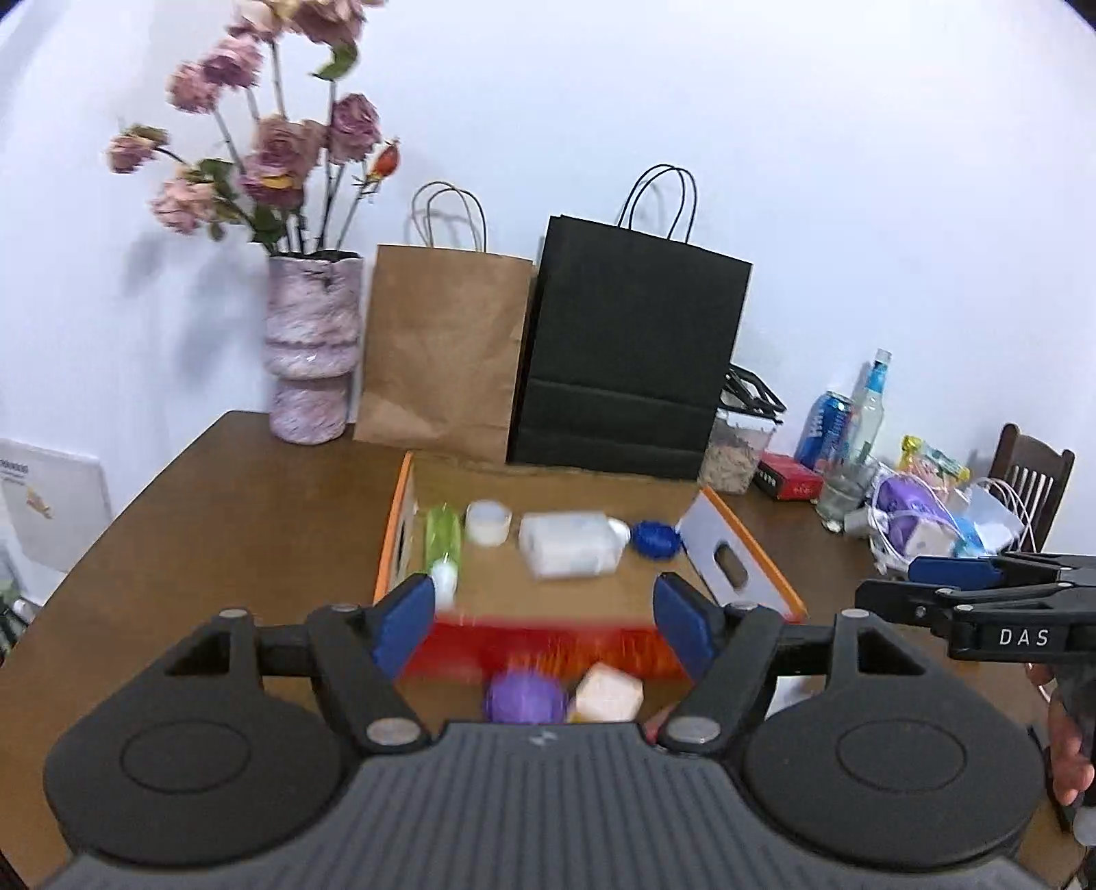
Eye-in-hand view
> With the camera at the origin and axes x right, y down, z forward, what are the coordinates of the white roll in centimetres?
(-5.7, 6.4, 49.2)
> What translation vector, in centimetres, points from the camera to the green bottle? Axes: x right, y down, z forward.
(-9.4, 6.9, 45.8)
